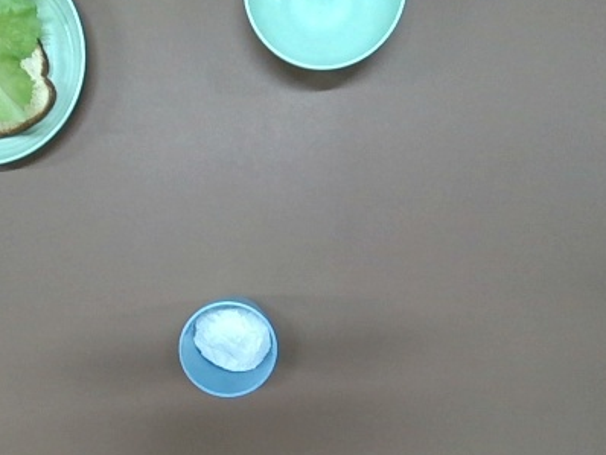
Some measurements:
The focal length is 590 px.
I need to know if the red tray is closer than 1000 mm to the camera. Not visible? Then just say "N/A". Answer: N/A
